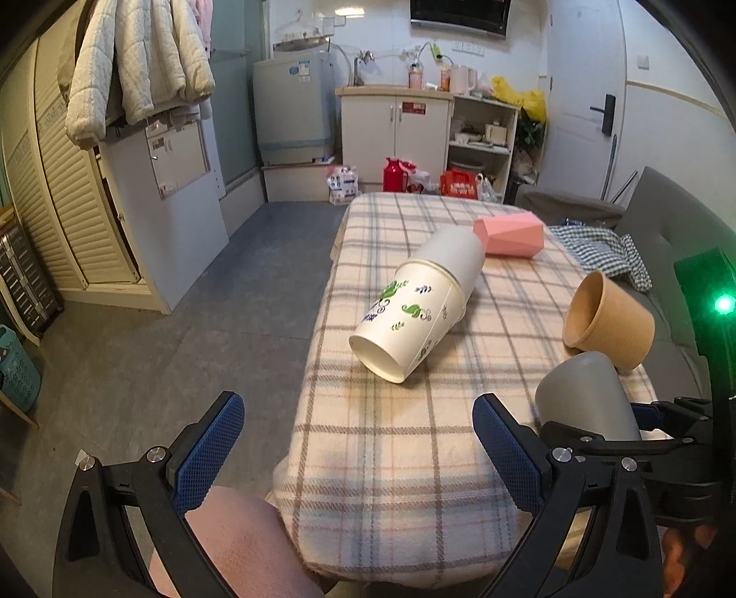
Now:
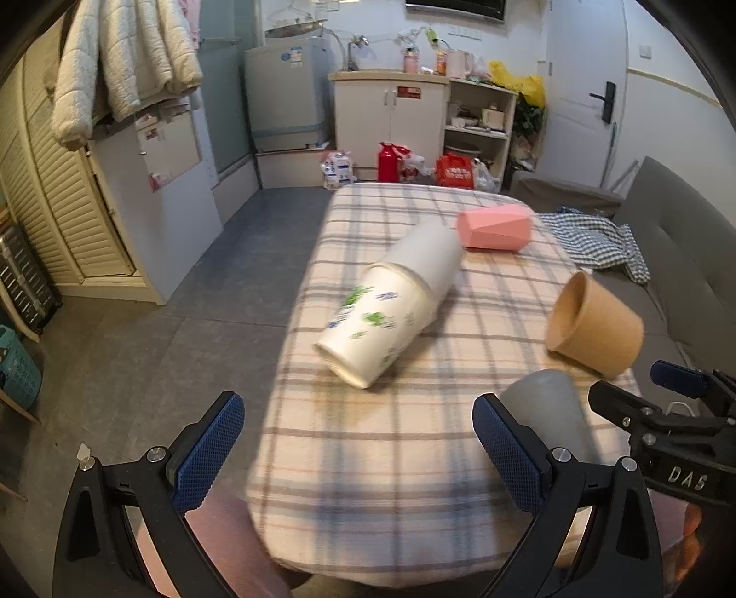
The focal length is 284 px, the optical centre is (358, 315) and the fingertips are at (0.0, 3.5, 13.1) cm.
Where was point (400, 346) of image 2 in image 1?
[436, 338]
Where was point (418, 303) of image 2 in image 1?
[451, 298]
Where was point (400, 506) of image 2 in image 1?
[441, 500]
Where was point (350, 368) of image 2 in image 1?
[388, 360]
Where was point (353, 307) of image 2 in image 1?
[389, 300]
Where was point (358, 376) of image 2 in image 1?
[395, 370]
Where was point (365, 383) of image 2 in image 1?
[403, 376]
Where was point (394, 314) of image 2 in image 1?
[430, 307]
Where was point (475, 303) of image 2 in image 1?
[497, 305]
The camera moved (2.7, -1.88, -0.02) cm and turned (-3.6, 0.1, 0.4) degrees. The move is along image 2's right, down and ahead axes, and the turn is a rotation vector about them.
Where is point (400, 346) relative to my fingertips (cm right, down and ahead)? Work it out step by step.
Match in image 1: (436, 338)
Lens distortion: small
With the camera's turn undone = (436, 338) rotated by (3.6, -0.1, -0.4) degrees = (435, 320)
Shift in x = 435 - 400 = 35 px
Pixels from centre = 435 - 358 = 77 px
Depth = (focal length * move right - pixels from centre * move ahead) / shift = (284 * 2.7 - 77 * (-0.02)) / 35 = (766.8 - (-1.54)) / 35 = 768.34 / 35 = 22.0 cm
Right of the camera = (x - centre x) * depth / focal length = (400 - 358) * 22.0 / 284 = 3.3 cm
Down from the camera = (y - centre y) * depth / focal length = (346 - 315) * 22.0 / 284 = 2.4 cm
Offset = (right, down, depth) - fingertips = (3.3, 2.4, 22.0) - (0.0, 3.5, 13.1) = (3.3, -1.1, 8.9) cm
Between the fingers? no
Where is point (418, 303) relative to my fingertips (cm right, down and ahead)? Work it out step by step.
Match in image 1: (451, 298)
Lens distortion: too large to triangulate
Depth ≈ 21.4 cm
Right of the camera = (x - centre x) * depth / focal length = (418 - 358) * 21.4 / 284 = 4.5 cm
Down from the camera = (y - centre y) * depth / focal length = (303 - 315) * 21.4 / 284 = -0.9 cm
Offset = (right, down, depth) - fingertips = (4.5, -0.9, 21.4) - (0.0, 3.5, 13.1) = (4.5, -4.4, 8.3) cm
Between the fingers? no
